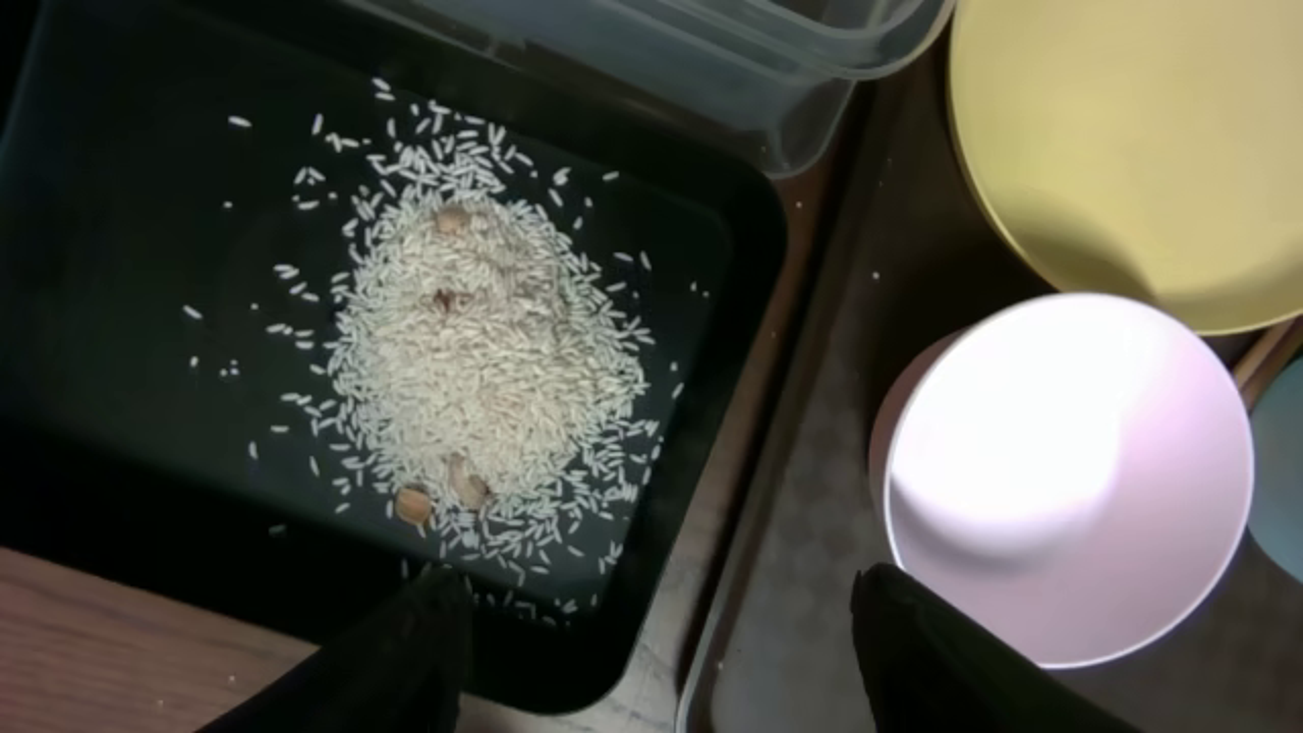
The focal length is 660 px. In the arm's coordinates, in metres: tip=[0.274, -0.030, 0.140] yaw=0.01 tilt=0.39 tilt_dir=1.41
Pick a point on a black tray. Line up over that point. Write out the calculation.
Black tray: at (137, 499)
Where the gripper would land: (625, 430)
Gap right in the picture ≈ -0.175 m
Gap up in the picture ≈ -0.025 m
Picture right, in the arm's axes = (cos(yaw), sin(yaw)) = (cos(0.01), sin(0.01)) = (1.000, 0.010)
Picture up, in the arm's axes = (-sin(yaw), cos(yaw)) = (-0.010, 1.000)
Move = gap right × picture right + gap up × picture up = -0.175 × (1.000, 0.010) + (-0.025) × (-0.010, 1.000) = (-0.175, -0.027) m
New position = tip + move = (0.274, -0.030) + (-0.175, -0.027) = (0.099, -0.057) m
Distance to move = √((-0.175)² + (-0.027)²) = 0.177 m
Lined up already (within 0.02 m)? 0.177 ≥ 0.02, so no
